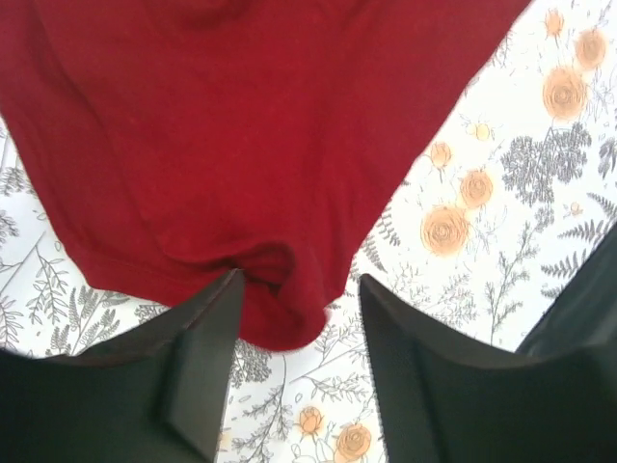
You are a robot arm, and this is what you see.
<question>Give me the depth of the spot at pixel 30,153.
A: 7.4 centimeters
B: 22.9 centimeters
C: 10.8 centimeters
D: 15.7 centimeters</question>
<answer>B</answer>
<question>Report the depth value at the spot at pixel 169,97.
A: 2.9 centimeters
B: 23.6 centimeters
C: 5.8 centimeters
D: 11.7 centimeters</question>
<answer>B</answer>
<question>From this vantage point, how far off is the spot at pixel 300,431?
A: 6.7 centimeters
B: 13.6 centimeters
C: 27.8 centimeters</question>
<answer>C</answer>
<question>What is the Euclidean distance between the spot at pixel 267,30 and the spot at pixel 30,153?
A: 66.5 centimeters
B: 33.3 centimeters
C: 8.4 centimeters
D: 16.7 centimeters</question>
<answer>D</answer>
